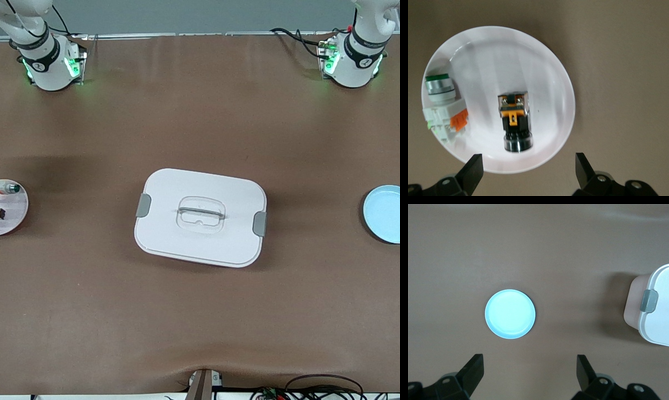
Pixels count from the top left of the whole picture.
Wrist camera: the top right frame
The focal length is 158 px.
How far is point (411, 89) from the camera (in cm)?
20.6
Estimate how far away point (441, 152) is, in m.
0.233
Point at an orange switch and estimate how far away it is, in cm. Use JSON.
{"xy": [515, 121], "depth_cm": 17.0}
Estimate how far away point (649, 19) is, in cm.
17.0
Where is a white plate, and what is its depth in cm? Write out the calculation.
Location: (546, 73)
Edges: (424, 71), (572, 127)
Size in pixels = sqrt((572 - 424)^2 + (127 - 71)^2) = 158 px
Actual size: about 18.2 cm
Depth = focal length * actual size / size in pixels = 158 * 18.2 / 158 = 18.2 cm
